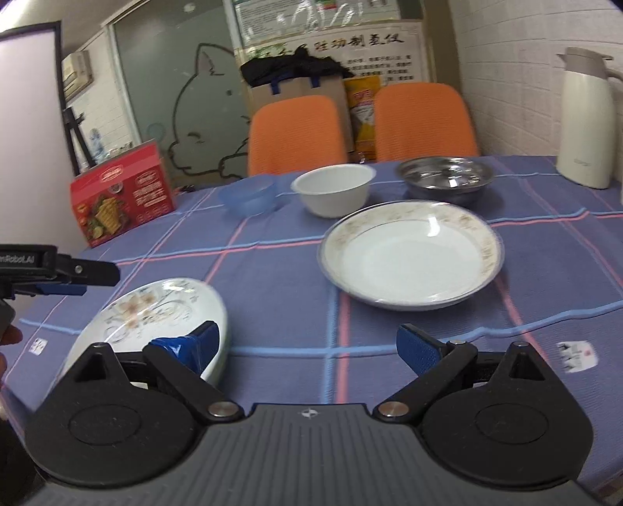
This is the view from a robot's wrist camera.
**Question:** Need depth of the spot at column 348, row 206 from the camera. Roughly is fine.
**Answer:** around 37 cm

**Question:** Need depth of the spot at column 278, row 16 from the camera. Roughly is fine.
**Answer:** around 106 cm

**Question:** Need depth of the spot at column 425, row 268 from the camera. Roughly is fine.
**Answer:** around 26 cm

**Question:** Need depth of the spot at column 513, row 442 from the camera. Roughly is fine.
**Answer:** around 4 cm

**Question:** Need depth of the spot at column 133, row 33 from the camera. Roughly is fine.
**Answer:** around 114 cm

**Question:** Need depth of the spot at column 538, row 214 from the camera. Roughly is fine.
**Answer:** around 30 cm

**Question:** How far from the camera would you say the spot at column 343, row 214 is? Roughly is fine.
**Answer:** around 38 cm

